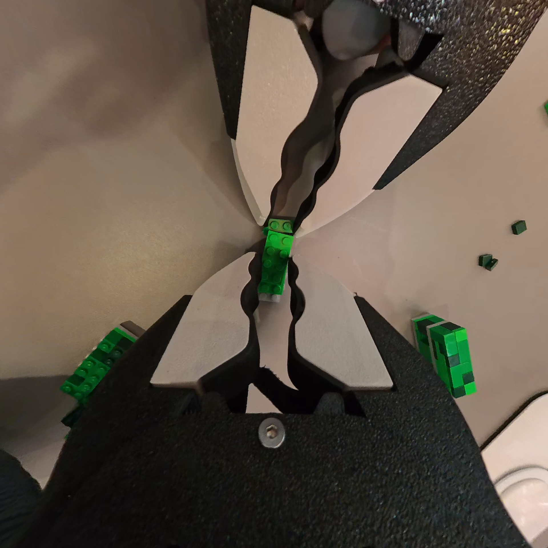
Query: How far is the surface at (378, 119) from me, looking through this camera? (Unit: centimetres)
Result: 8.6 cm from the camera.
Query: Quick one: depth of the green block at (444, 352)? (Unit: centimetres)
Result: It's roughly 15.5 cm from the lens.
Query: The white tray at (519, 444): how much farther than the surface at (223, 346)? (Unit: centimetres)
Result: Something like 15.4 cm.
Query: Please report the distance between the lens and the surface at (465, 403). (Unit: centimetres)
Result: That's 21.1 cm.
